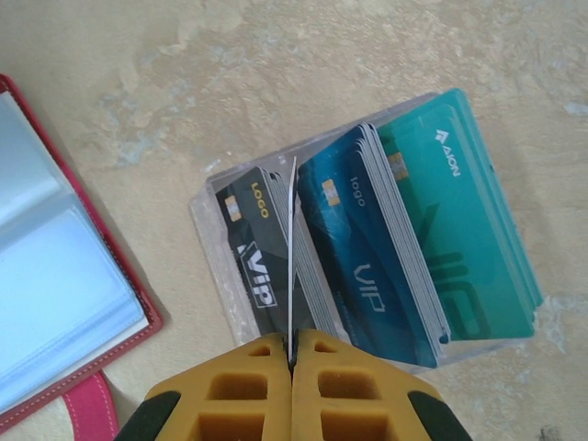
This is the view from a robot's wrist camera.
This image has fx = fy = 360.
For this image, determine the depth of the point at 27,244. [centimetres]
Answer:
Approximately 18.7 cm.
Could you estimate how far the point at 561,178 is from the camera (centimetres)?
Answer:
Approximately 21.0 cm.
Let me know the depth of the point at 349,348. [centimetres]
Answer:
Approximately 8.1 cm.
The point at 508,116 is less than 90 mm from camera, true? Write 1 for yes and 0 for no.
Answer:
0
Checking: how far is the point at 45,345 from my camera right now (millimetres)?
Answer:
Approximately 184 mm.
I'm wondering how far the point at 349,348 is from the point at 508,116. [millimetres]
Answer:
Approximately 195 mm.
